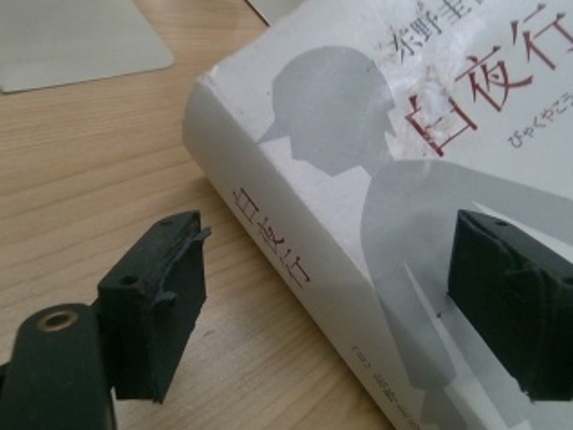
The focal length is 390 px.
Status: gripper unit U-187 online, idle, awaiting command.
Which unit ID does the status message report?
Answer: The status message reports unit U-187.
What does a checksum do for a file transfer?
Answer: It lets you check whether the data was changed or corrupted along the way.
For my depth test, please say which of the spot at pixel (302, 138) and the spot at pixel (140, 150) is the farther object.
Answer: The spot at pixel (140, 150) is further.
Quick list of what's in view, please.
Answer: Book, wood-grain table, black gripper fingers, pale flat item at the top left
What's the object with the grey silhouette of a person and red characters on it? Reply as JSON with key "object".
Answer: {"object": "book"}
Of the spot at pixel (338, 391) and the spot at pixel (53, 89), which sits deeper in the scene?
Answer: I'd go with the spot at pixel (53, 89).
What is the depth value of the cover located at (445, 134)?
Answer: Maybe 0.132 m.
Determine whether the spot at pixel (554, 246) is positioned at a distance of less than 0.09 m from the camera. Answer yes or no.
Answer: no
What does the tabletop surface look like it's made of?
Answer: Light wood or wood-grain laminate
